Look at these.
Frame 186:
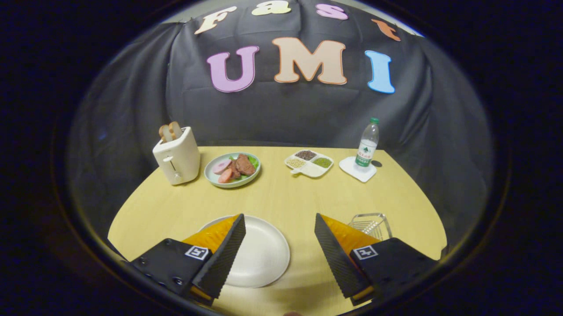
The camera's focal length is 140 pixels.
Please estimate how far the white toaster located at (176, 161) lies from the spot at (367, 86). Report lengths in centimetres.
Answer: approx. 88.6cm
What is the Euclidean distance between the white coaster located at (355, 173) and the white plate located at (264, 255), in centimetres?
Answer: approx. 42.6cm
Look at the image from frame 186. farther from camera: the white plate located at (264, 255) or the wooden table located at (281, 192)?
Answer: the wooden table
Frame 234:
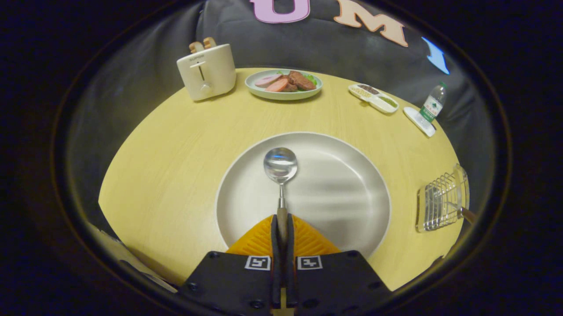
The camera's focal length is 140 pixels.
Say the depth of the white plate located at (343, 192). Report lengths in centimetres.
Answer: approx. 18.4cm
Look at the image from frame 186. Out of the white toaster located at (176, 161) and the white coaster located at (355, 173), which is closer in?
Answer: the white toaster
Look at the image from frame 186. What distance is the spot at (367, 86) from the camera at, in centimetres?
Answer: approx. 51.9cm
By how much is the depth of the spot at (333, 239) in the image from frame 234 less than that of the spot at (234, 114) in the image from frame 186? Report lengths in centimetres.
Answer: 54.2cm
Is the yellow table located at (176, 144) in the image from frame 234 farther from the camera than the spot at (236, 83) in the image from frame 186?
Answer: no
